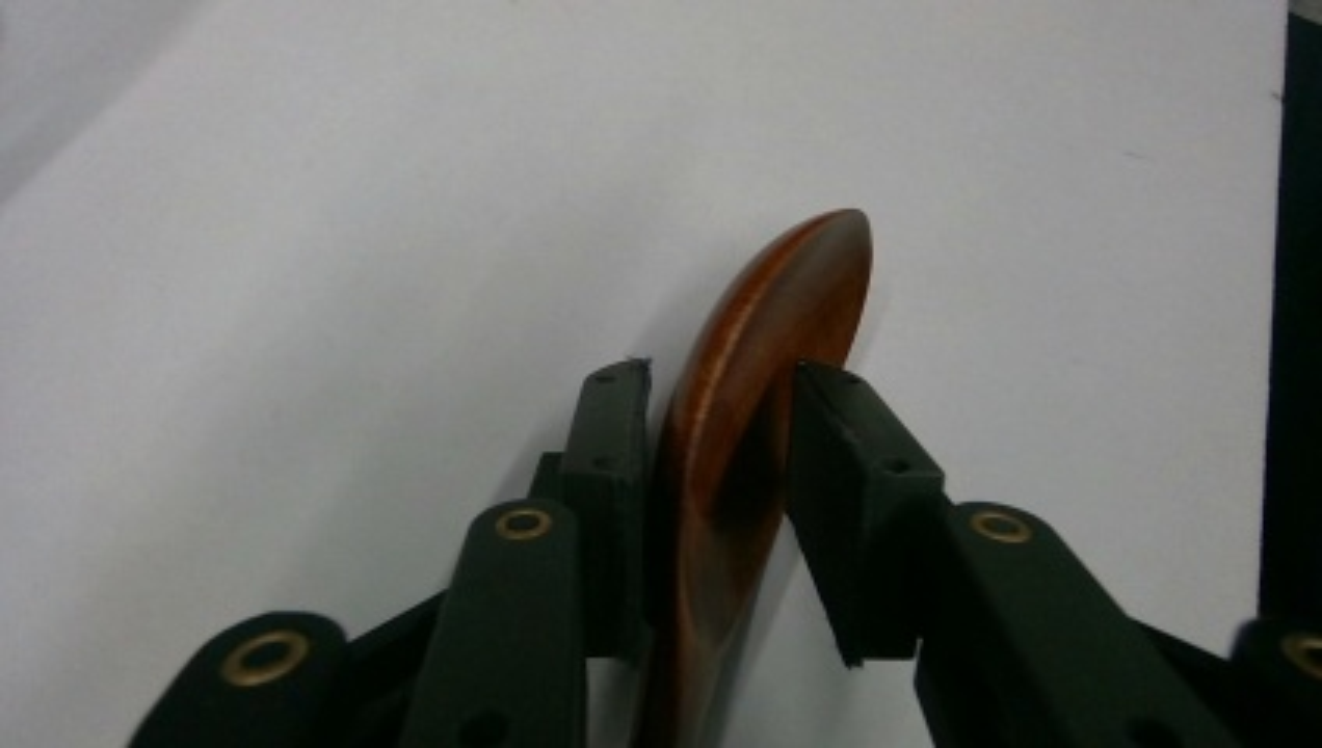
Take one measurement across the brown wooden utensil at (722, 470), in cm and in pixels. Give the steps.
True size ~ 7.0 cm
Edge pixels: (649, 662), (820, 217)
Size in the image = sqrt((820 - 649)**2 + (662 - 217)**2) = 477 px
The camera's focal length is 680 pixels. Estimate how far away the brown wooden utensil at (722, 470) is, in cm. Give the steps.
Distance = focal length * true size / size in the image = 680 * 7.0 / 477 = 10.0 cm
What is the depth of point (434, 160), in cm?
13.6
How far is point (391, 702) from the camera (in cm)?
6.0
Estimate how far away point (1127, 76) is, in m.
0.16
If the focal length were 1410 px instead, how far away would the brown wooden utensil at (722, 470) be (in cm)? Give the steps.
Distance = focal length * true size / size in the image = 1410 * 7.0 / 477 = 20.7 cm
